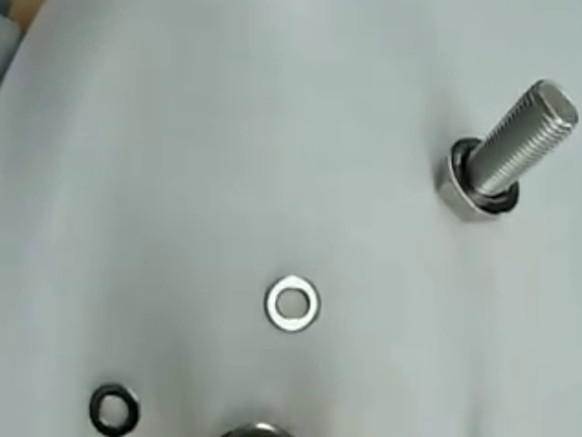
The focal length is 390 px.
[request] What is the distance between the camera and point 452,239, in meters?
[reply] 0.148 m
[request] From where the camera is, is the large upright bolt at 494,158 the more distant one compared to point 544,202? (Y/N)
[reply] N
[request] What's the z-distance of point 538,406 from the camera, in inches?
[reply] 4.9 in
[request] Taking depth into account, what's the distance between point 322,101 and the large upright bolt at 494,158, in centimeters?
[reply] 7.7 cm
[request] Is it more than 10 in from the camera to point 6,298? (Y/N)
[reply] N
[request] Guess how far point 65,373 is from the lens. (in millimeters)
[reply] 113 mm
